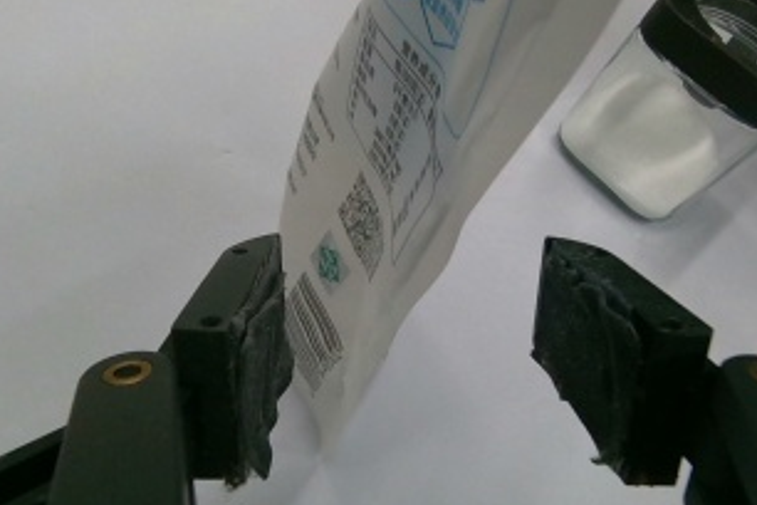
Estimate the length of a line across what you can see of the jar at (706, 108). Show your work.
True size ≈ 6.9 cm
Opposite edges: (623, 43), (756, 147)
Size in pixels = √((756 - 623)² + (147 - 43)²) = 169 px
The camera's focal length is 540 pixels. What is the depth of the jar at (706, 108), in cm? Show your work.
Distance from the camera = focal length × true size / size in pixels = 540 × 6.9 / 169 = 22.0 cm
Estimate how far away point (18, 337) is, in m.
0.159
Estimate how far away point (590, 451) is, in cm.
19.1
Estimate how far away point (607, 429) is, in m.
0.082
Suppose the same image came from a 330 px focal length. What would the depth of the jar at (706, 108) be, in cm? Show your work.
Distance from the camera = focal length × true size / size in pixels = 330 × 6.9 / 169 = 13.5 cm
